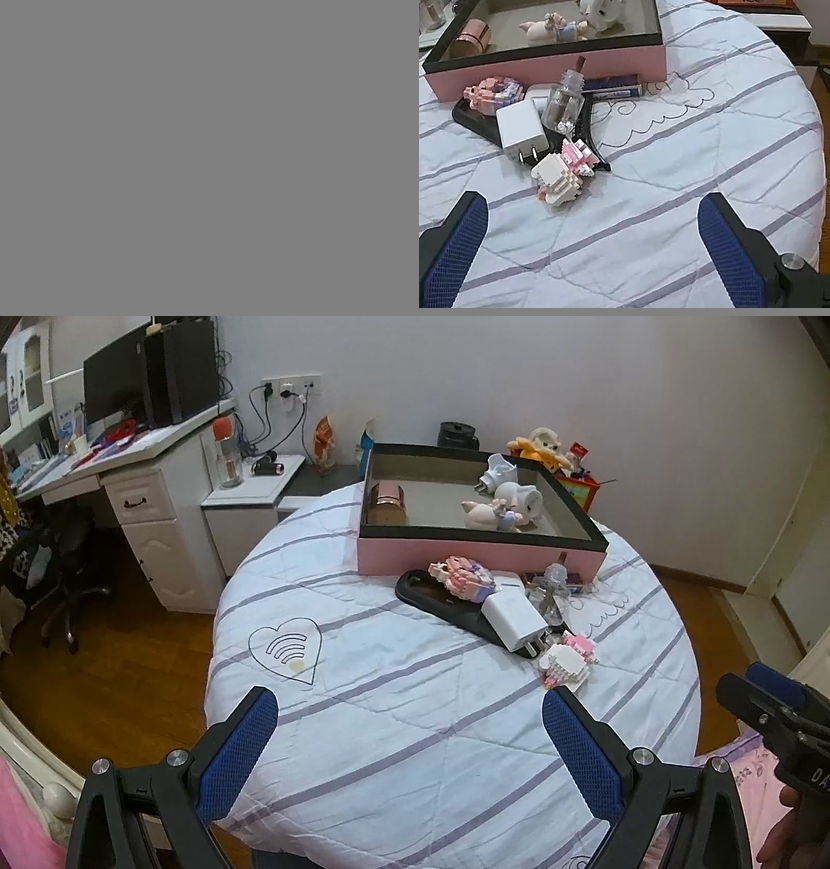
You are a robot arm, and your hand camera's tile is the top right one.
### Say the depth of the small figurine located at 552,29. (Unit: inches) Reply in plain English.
Looks like 15.0in.

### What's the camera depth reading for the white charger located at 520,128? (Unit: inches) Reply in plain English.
Estimated at 11.5in.

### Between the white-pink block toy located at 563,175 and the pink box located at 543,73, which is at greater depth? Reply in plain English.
That would be the pink box.

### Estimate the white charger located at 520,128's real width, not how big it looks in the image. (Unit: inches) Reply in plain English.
I'd estimate 1.6in.

